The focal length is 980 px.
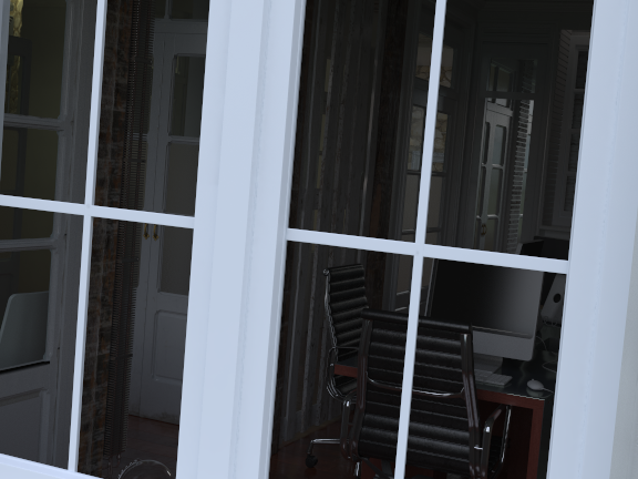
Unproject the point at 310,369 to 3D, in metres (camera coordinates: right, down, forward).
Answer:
(-0.05, 0.73, 5.54)

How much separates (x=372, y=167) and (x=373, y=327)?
8.28 feet

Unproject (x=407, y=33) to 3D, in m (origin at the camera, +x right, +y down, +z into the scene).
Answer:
(0.56, -1.30, 6.17)

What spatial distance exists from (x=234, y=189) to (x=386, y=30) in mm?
4354

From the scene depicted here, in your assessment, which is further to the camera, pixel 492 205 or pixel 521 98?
pixel 492 205

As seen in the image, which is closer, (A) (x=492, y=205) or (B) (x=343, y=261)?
(B) (x=343, y=261)

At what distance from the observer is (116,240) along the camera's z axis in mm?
3932

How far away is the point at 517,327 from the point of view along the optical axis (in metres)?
4.00

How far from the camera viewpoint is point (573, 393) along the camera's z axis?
1609 millimetres

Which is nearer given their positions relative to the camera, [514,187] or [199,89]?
[199,89]

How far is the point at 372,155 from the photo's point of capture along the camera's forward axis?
600 cm

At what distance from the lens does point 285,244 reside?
186cm

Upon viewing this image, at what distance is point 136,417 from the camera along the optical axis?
5688mm

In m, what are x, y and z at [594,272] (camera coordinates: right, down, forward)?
(0.45, 0.05, 1.59)

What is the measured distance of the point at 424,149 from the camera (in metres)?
1.73

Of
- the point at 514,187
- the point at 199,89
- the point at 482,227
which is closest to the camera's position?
the point at 199,89

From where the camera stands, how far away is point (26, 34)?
3.43 m

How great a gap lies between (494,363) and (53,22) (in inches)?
87.7

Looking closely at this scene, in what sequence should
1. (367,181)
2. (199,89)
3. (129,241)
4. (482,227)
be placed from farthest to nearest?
(482,227) → (367,181) → (199,89) → (129,241)

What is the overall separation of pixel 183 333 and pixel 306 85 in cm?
157

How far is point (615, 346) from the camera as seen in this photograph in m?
1.56

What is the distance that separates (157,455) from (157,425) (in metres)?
0.55

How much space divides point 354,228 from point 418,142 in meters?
1.14
